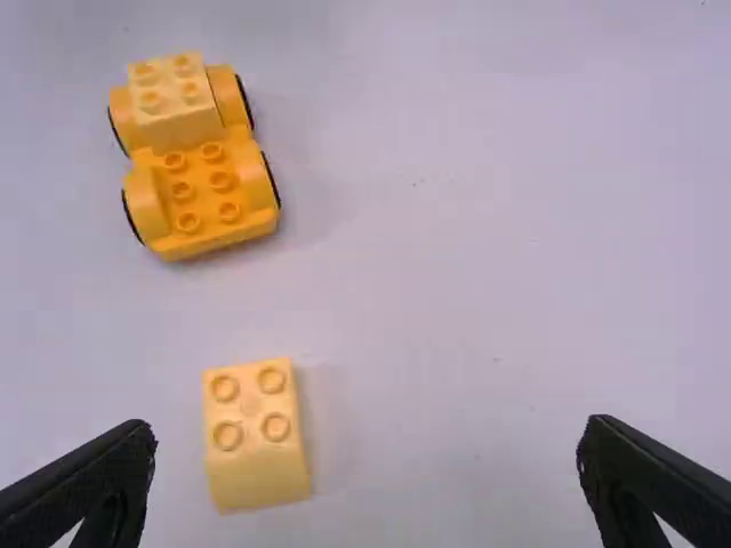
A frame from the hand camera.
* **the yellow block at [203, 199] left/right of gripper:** Left
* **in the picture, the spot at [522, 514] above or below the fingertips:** Below
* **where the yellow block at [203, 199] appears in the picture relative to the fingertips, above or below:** Above
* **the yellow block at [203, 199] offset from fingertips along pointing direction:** 0.113 m
